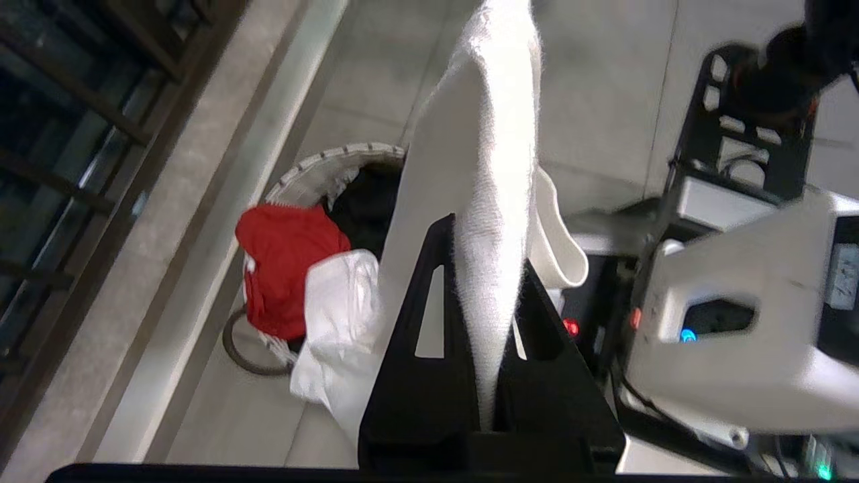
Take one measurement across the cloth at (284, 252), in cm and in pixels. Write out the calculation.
Real size ≈ 19.1 cm
Endpoints: (248, 320), (308, 209)
Apparent size = √((308 - 248)² + (320 - 209)²) = 126 px
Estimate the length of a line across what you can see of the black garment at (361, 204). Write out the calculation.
Real size ≈ 13.5 cm
Endpoints: (351, 244), (373, 164)
Apparent size = √((373 - 351)² + (244 - 164)²) = 83 px
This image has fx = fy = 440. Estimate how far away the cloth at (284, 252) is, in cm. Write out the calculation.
Depth = focal length · real size / apparent size = 440 · 19.1 / 126 = 66.7 cm
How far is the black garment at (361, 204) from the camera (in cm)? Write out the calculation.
Depth = focal length · real size / apparent size = 440 · 13.5 / 83 = 71.6 cm
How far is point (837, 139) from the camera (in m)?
1.09
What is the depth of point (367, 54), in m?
1.13
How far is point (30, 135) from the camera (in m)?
0.61
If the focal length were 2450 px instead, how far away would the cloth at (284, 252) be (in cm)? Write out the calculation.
Depth = focal length · real size / apparent size = 2450 · 19.1 / 126 = 371.4 cm
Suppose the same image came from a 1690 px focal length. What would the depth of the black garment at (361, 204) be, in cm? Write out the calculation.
Depth = focal length · real size / apparent size = 1690 · 13.5 / 83 = 274.9 cm
